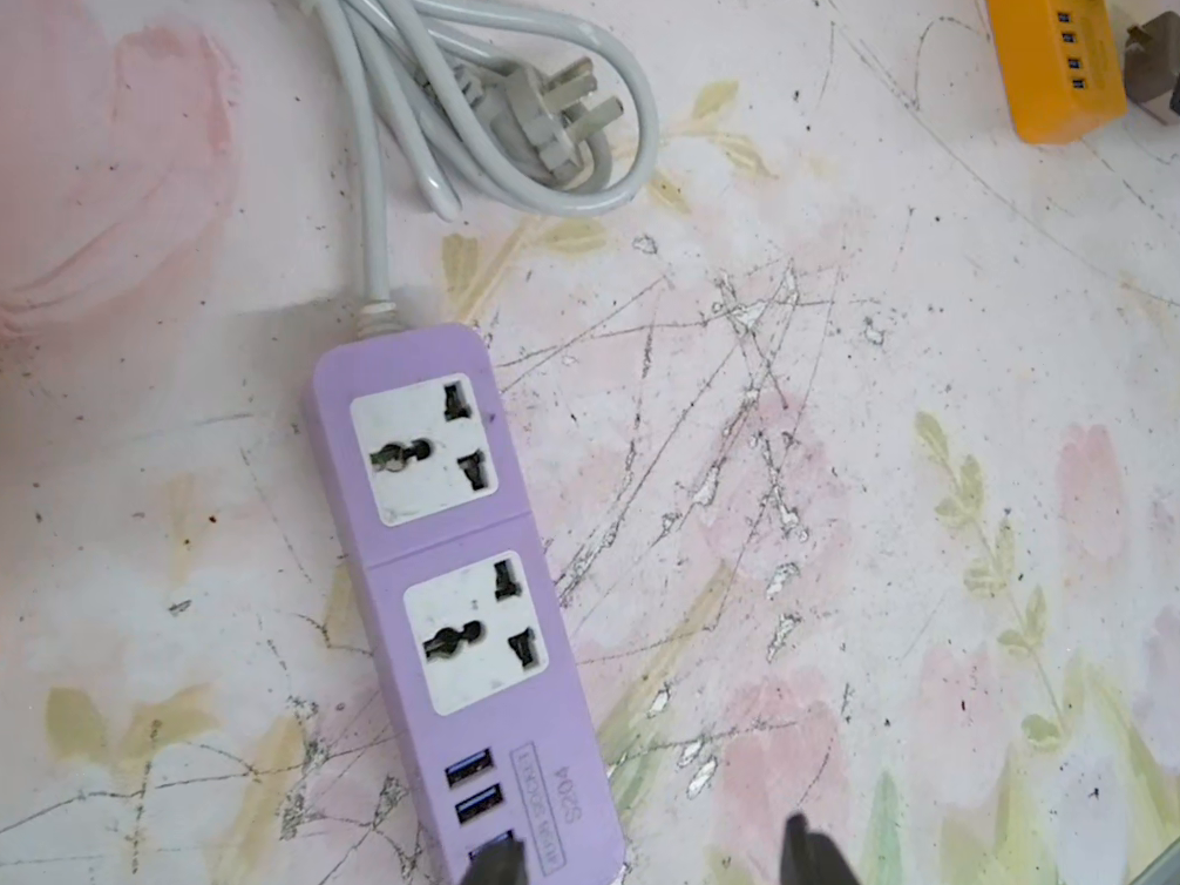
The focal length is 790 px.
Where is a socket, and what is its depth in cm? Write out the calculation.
Pixel: (441, 541)
Endpoints: (377, 657), (557, 605)
Apparent size = sqrt((557 - 377)^2 + (657 - 605)^2) = 187 px
Real size ≈ 5.0 cm
Depth = focal length * real size / apparent size = 790 * 5.0 / 187 = 21.1 cm
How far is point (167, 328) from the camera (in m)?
0.220
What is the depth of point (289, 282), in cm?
23.6
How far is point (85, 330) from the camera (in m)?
0.211
